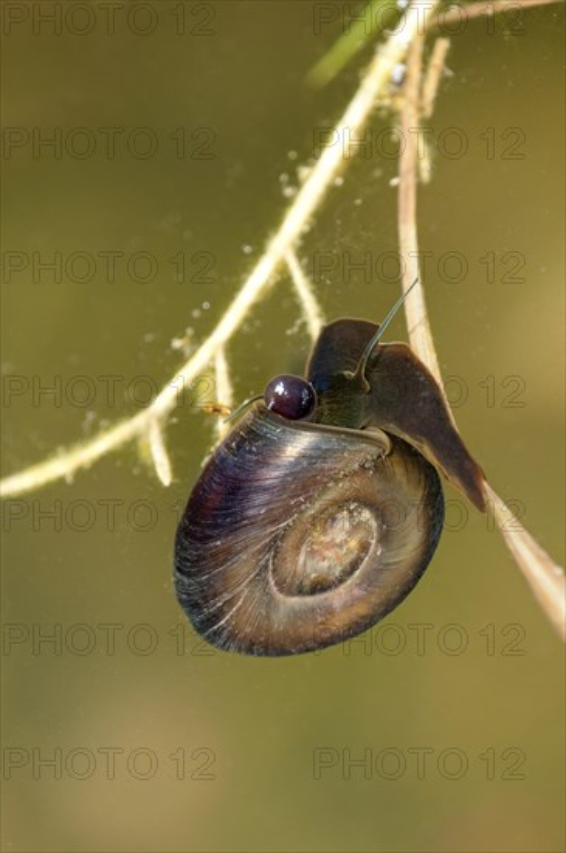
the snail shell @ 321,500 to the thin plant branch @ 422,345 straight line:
18 mm
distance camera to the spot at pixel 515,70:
113 mm
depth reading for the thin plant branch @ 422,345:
115 mm
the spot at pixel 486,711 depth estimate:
118 mm
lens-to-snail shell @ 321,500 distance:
106 mm
